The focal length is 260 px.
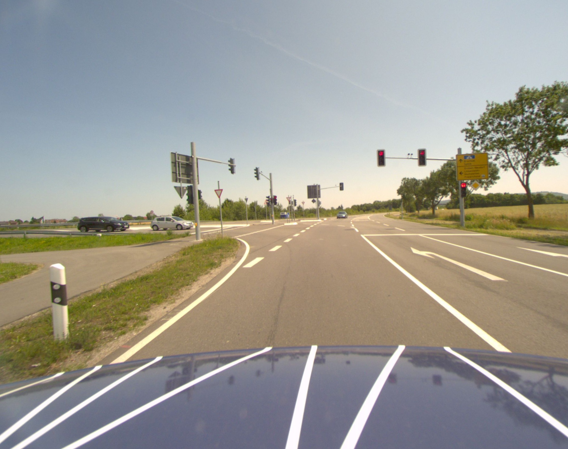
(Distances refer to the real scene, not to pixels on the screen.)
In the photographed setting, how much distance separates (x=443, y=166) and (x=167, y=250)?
1468 inches

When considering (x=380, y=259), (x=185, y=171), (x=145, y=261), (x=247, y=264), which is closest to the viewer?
(x=380, y=259)

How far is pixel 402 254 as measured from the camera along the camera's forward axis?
355 inches

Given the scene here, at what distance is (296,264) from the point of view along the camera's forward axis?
823 cm

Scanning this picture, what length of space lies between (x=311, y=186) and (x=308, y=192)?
123 cm

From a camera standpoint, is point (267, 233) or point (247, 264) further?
point (267, 233)

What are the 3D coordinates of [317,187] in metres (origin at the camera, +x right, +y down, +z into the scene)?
(6.05, -6.49, 44.48)

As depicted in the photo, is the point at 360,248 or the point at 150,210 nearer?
the point at 360,248

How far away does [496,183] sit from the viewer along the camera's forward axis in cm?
3256

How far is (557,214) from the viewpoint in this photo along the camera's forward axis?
23965 millimetres

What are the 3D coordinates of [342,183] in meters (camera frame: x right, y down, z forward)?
(10.16, -7.00, 42.73)

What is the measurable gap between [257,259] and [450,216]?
129 feet

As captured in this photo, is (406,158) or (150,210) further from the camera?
(150,210)

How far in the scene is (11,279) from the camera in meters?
9.78

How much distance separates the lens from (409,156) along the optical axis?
18.9 meters

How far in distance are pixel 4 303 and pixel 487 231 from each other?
74.5ft

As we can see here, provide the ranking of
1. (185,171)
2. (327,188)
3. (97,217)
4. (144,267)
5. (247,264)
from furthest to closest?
(327,188)
(97,217)
(185,171)
(144,267)
(247,264)

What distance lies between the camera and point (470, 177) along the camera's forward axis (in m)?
17.8

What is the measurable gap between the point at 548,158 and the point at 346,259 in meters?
28.4

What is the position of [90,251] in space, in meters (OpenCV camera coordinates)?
(-11.08, 1.54, 16.65)

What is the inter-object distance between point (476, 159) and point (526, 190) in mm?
9418

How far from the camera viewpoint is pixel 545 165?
2231cm

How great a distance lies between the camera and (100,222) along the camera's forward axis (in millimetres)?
29611
